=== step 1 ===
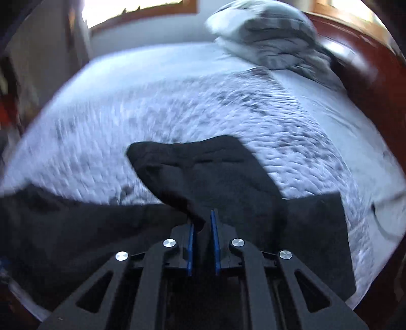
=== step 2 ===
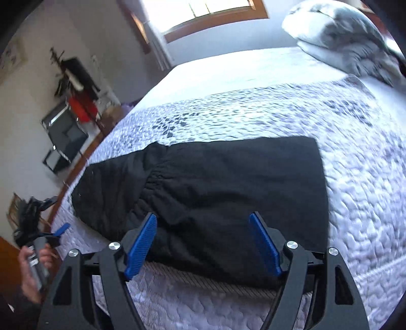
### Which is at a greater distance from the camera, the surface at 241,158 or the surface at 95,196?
The surface at 95,196.

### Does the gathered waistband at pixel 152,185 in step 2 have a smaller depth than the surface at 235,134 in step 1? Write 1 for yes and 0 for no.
1

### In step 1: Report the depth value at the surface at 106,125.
13.0 inches.

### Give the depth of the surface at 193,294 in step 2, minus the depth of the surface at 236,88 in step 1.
-10.3 inches.

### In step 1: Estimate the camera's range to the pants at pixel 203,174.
8.6 inches.

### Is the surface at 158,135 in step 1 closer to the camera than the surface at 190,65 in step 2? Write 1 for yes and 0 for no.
1

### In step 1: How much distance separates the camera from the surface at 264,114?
13.6 inches.

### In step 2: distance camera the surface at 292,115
13.0 inches.

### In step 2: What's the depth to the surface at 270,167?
7.2 inches.

